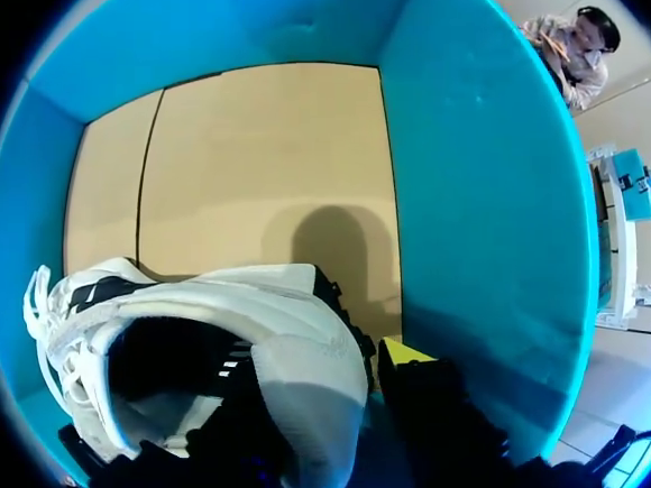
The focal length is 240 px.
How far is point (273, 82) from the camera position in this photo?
0.165m

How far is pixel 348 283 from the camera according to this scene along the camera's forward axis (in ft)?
0.530

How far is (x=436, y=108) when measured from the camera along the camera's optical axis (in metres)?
0.101

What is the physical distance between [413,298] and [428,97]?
12.7cm

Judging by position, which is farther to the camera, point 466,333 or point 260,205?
point 260,205

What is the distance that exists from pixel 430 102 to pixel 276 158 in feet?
0.363

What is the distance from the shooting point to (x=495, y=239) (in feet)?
0.237

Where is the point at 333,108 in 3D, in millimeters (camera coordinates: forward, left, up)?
(168, -5, 110)

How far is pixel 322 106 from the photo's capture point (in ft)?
0.550

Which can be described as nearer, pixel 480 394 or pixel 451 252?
pixel 480 394

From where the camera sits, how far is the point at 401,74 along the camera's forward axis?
133mm

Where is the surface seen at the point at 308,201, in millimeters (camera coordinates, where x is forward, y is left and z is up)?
(163, 12, 30)

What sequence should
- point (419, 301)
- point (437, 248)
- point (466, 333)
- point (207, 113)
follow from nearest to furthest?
point (466, 333)
point (437, 248)
point (419, 301)
point (207, 113)

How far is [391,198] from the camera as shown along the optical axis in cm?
16.8

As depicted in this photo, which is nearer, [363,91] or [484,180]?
[484,180]

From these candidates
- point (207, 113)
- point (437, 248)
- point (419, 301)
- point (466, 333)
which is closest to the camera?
point (466, 333)

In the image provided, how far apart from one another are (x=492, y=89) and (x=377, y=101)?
130 millimetres

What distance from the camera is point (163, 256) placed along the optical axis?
151 mm

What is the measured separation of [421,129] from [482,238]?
0.078 m

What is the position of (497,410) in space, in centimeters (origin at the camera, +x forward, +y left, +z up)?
(5.8, -6.8, -6.8)

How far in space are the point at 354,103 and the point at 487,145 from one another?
132 millimetres

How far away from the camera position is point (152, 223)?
15.2cm

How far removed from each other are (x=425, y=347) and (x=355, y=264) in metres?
0.074
